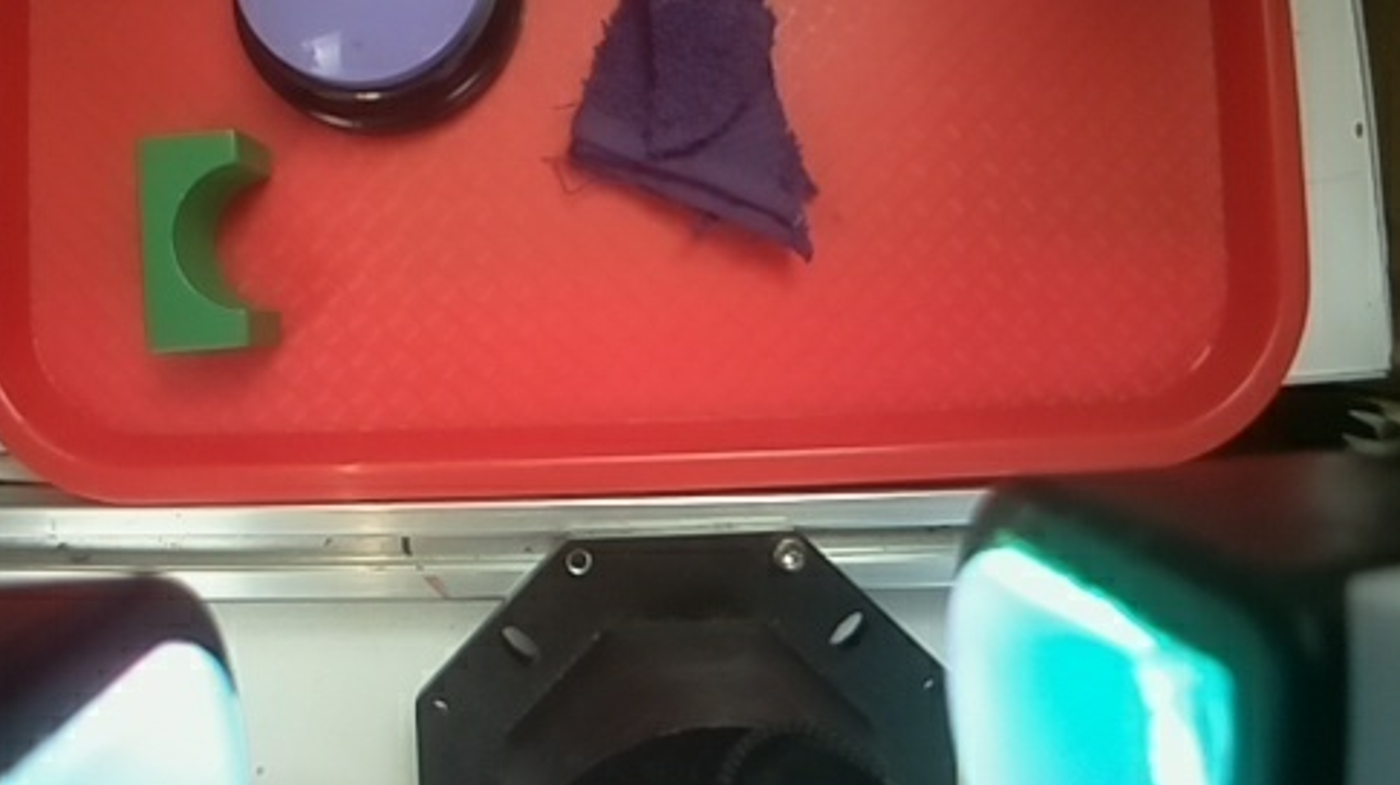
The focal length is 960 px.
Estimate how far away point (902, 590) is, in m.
0.28
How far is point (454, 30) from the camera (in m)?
0.25
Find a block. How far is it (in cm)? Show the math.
Pixel: (203, 240)
Edge pixels: (200, 135), (212, 351)
Apparent span = √((212 − 200)² + (351 − 135)²) = 216 px
Physical span ≈ 5.8 cm
Depth = focal length × physical span ÷ apparent span = 960 × 5.8 ÷ 216 = 25.8 cm
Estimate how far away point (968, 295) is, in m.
0.29
